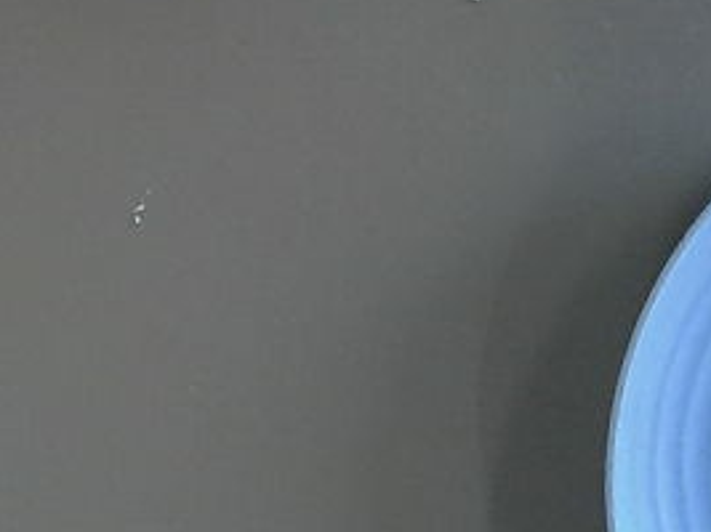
The camera is separated from the surface at (233, 301) by thirty-five centimetres.
The camera sees the surface at (592, 493) at a depth of thirty-six centimetres.
Seen from the camera, the surface at (320, 152) lies at a depth of thirty-five centimetres.
Going straight from the surface at (57, 214) to the surface at (320, 152) covers eight centimetres.
distance from the surface at (592, 493) to the surface at (235, 280) is roughly twelve centimetres
In the real scene, the surface at (233, 301) and the surface at (153, 365) are separated by three centimetres, point to point.
Seen from the camera, the surface at (235, 280) lies at a depth of thirty-five centimetres.
Looking through the camera, the surface at (57, 214) is about thirty-four centimetres away.
